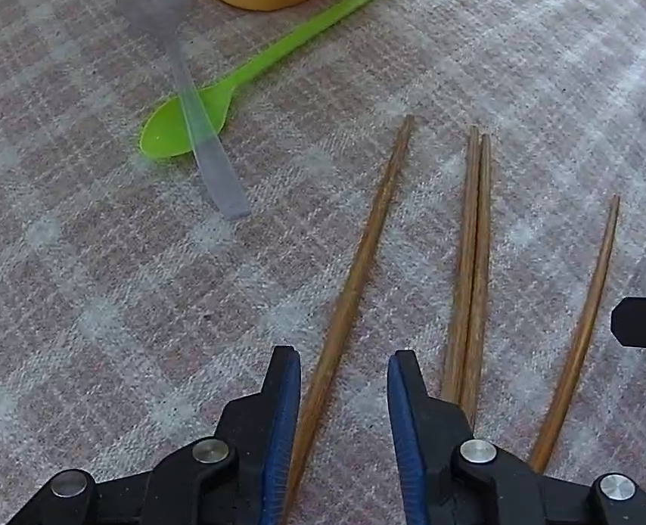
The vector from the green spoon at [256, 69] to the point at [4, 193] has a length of 11.5 centimetres.
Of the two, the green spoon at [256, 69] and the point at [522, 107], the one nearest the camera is the green spoon at [256, 69].
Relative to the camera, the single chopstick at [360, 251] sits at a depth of 16.8 centimetres.
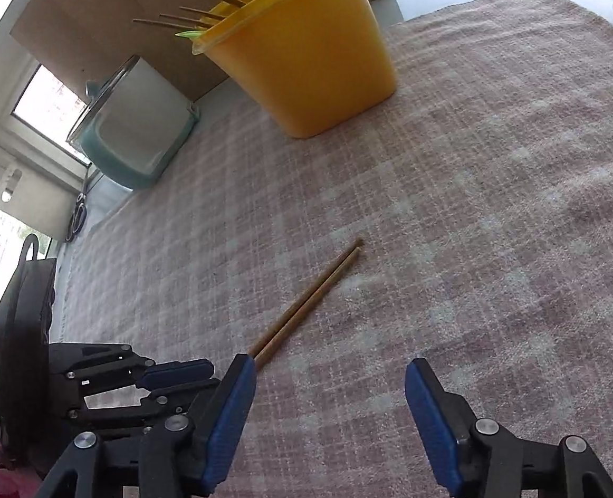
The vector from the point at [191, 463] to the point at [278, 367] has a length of 15.2 centimetres.
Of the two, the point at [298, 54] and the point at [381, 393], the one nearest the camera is the point at [381, 393].
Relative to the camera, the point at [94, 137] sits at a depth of 33.3 centimetres.
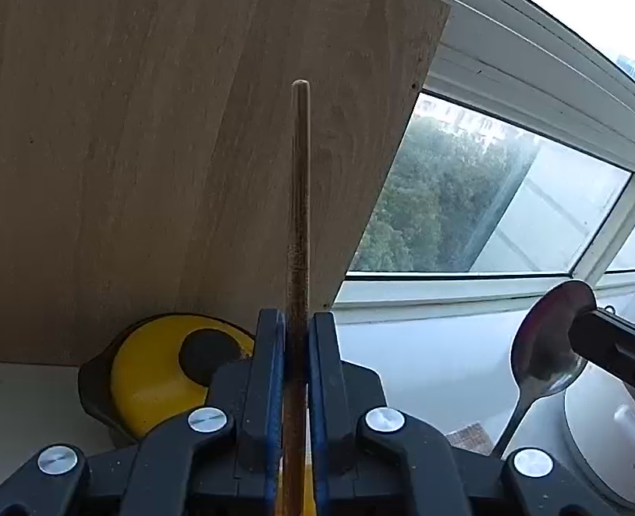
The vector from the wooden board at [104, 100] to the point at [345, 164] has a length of 21.5 centimetres.
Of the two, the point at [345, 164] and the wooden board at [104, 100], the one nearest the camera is the wooden board at [104, 100].
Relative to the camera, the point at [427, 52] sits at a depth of 39.3 centimetres.
